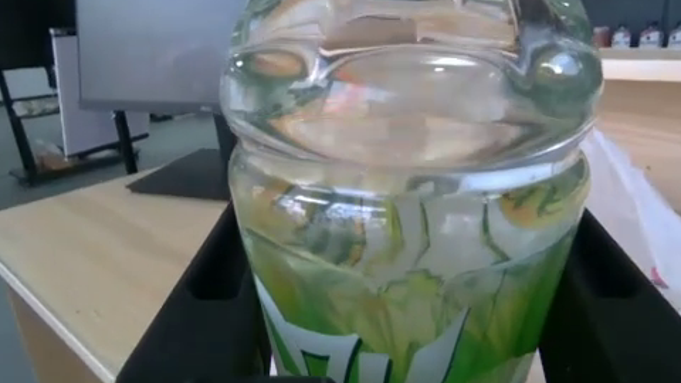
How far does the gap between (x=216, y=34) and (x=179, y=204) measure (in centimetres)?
24.1

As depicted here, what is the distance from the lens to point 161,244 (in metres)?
0.540

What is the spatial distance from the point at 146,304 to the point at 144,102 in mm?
379

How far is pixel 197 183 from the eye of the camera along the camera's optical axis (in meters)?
0.695

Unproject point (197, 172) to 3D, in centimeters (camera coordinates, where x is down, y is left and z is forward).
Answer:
(-3.1, 22.0, 74.2)

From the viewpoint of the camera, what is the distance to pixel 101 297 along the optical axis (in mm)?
446

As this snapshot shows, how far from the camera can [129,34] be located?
0.680 metres

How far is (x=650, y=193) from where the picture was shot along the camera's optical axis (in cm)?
34.4

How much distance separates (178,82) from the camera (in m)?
0.686

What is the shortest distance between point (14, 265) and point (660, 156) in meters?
0.717

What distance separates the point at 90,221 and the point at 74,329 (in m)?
0.238

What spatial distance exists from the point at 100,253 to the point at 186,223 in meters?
0.100

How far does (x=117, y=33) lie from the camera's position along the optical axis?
0.684m

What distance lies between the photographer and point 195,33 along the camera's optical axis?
66.0 cm

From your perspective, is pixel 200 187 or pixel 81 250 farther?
pixel 200 187

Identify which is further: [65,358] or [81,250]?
[65,358]

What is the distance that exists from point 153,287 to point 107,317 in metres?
0.050

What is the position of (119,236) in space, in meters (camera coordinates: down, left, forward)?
(0.052, 0.259, 0.568)

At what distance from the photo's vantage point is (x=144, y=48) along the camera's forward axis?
68.2 centimetres

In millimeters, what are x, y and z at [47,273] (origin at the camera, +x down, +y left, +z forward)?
(84, 301, 500)
